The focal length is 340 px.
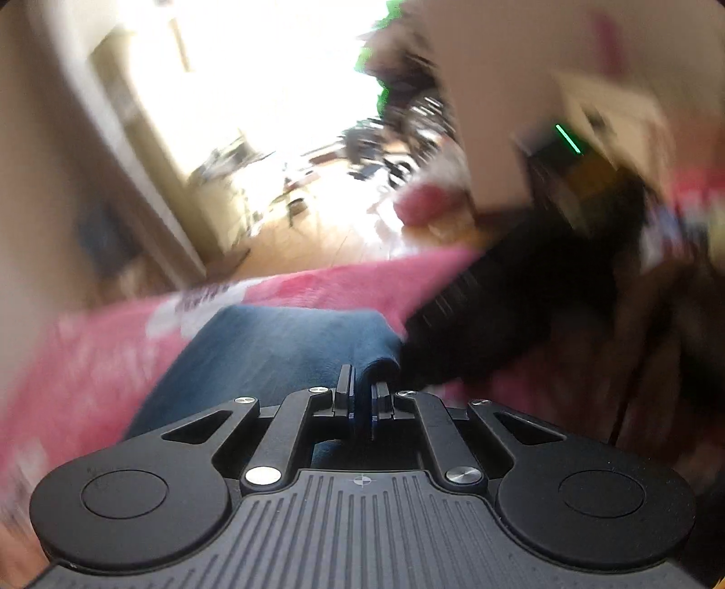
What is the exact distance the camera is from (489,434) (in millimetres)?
77

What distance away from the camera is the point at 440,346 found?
6.98 inches

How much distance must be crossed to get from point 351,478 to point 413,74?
151.7 centimetres

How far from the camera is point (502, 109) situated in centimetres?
91.6

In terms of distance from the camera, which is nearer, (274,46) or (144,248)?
(144,248)

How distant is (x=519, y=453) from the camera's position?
6.5 centimetres

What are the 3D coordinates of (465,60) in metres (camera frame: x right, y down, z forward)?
(0.313, -0.738, 0.834)

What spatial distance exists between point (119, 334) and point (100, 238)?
131.6 centimetres

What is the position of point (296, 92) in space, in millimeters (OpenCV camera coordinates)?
(-587, -1742, 2466)

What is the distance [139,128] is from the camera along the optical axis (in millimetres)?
1405

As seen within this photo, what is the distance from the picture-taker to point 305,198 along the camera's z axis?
2184 mm

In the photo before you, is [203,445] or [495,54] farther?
[495,54]

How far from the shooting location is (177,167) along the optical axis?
63.52 inches

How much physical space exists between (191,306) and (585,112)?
87.1 centimetres

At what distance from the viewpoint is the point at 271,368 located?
209 mm

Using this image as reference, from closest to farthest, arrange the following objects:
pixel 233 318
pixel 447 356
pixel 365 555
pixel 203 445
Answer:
pixel 365 555 < pixel 203 445 < pixel 447 356 < pixel 233 318

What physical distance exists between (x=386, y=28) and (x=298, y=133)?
71.70 inches

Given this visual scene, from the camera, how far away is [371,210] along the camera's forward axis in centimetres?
175.1

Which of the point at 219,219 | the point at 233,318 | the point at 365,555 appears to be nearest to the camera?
the point at 365,555

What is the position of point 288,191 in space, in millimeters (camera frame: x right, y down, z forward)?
(-495, -674, 2067)

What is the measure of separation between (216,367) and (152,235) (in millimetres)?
1651

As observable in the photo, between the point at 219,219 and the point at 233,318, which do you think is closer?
the point at 233,318

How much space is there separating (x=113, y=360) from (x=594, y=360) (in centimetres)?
53.6
